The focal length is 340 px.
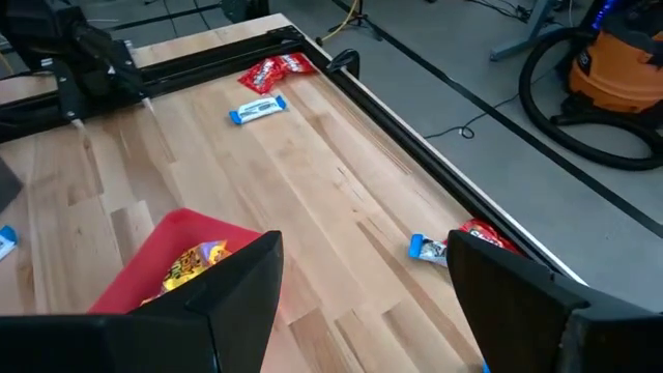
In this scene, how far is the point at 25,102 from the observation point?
53.9 cm

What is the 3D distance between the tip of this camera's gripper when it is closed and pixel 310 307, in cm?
28.5

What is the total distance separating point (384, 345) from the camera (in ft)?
1.13

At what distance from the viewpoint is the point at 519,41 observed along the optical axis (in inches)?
93.61

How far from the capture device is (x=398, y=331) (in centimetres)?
35.4

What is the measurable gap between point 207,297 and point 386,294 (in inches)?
13.41

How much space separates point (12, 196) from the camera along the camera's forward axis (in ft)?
1.45

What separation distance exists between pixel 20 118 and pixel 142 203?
0.882ft

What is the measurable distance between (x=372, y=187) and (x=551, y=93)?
2.11 metres

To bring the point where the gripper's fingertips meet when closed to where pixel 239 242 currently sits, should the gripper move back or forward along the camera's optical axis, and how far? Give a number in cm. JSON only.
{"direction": "forward", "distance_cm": 25.7}

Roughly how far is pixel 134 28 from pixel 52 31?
2486 mm

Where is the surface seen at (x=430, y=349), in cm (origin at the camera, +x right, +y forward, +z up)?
(9.5, 34.3, -16.8)

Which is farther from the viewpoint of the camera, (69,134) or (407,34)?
(407,34)

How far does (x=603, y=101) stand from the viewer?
6.129 ft

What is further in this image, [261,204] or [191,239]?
[261,204]

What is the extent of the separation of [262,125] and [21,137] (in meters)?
0.37

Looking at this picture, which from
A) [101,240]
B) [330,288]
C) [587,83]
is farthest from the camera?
[587,83]

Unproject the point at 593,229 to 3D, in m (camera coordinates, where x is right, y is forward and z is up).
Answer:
(1.129, 1.468, -0.192)

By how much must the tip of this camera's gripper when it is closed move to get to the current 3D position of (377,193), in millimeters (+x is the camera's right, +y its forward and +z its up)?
(45, 361, 9)

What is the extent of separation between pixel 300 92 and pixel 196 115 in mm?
185

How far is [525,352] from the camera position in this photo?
0.07m

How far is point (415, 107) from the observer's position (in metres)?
1.98

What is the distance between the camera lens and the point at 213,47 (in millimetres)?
697

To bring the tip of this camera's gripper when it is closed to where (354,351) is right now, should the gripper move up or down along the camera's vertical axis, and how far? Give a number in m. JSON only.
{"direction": "down", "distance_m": 0.150}

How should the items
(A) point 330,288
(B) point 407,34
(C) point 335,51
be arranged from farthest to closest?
(B) point 407,34 > (C) point 335,51 > (A) point 330,288

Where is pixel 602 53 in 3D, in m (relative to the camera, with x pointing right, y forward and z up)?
(1.457, 1.827, 0.732)

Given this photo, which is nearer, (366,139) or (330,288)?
(330,288)
